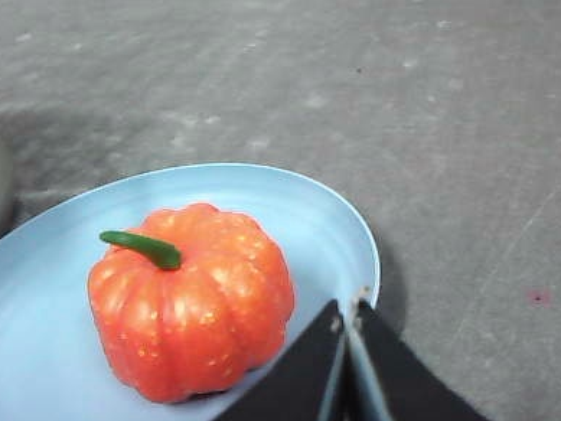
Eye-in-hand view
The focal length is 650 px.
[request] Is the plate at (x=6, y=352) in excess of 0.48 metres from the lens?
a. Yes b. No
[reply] b
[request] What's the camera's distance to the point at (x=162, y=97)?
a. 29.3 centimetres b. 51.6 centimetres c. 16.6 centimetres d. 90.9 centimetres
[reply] b
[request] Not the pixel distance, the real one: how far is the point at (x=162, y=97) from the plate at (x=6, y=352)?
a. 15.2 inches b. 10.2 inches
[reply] b
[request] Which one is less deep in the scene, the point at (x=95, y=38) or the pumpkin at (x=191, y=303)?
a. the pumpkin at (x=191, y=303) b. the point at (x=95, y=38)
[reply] a
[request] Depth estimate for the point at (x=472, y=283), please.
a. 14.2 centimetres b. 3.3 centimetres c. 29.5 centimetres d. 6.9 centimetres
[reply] c
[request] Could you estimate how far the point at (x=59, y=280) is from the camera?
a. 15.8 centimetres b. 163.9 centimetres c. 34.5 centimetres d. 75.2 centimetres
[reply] c
